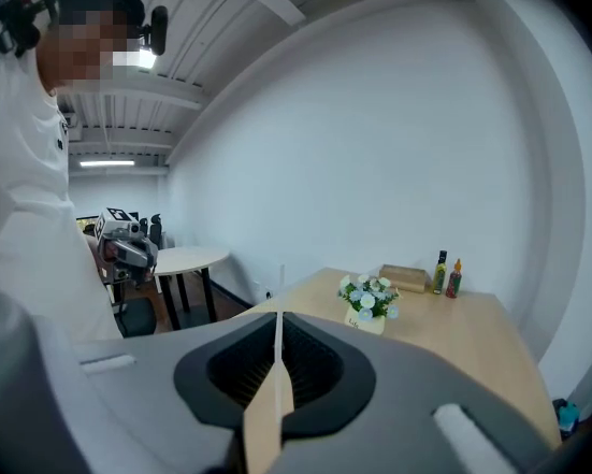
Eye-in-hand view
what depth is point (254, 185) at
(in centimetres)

approximately 148.4 cm

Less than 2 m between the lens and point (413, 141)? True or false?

true

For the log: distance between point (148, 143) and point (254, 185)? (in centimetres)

approximately 352.1 cm

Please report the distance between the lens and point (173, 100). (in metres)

approximately 1.423 m

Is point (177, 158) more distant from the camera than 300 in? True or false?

false

